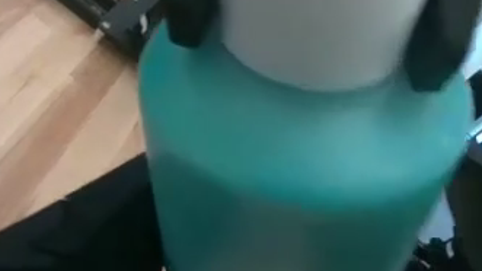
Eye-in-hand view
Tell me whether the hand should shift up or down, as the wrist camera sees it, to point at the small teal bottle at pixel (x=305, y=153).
I'd say up.
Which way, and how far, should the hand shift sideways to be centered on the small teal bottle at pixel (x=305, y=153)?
Something like 0.007 metres to the left.
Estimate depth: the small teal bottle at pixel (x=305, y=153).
I'd say 0.058 metres.
